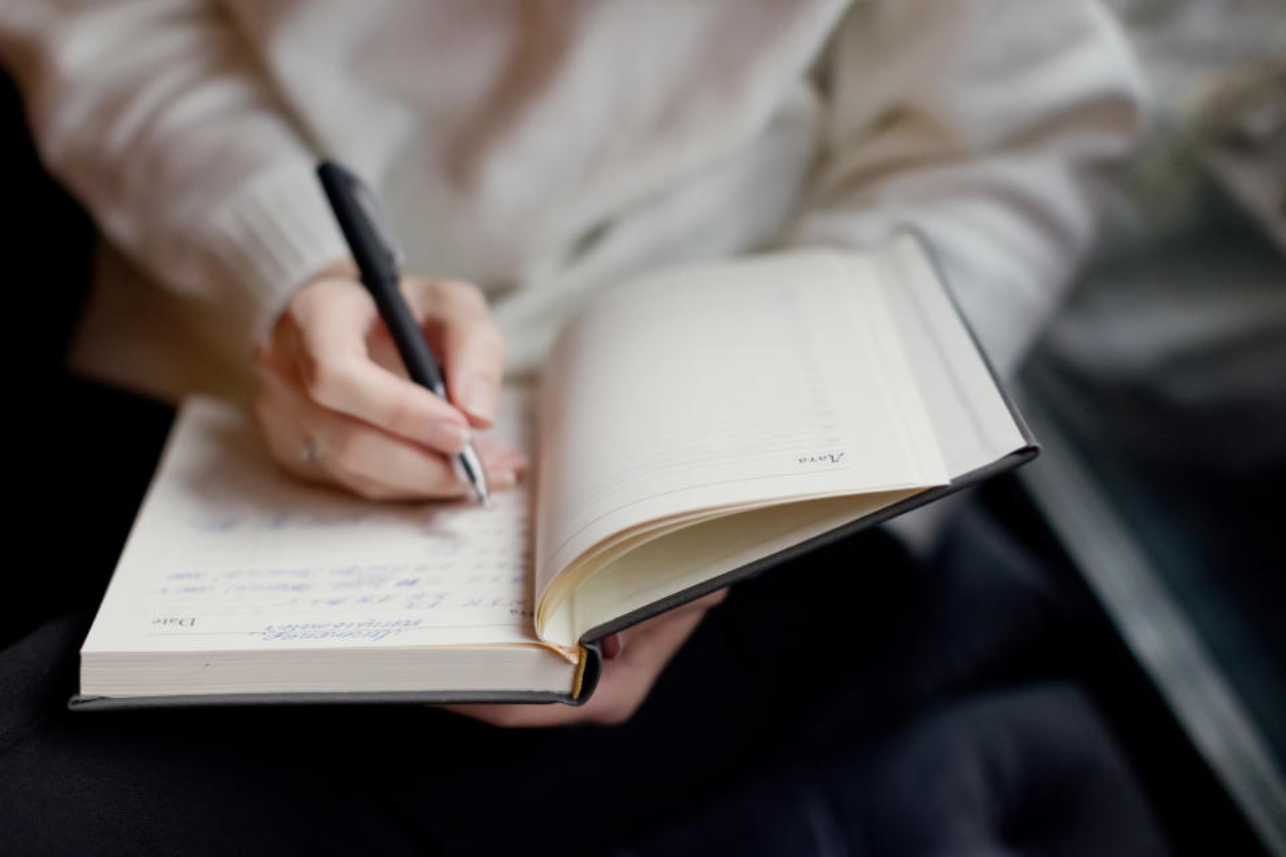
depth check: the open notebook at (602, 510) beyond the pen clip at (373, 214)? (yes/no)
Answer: no
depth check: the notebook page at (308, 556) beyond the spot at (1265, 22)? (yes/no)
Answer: no
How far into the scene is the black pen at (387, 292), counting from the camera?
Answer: 42.7 cm
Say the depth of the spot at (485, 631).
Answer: 37.5 cm
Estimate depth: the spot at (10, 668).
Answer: 39.9 cm
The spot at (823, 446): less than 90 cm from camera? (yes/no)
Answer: yes
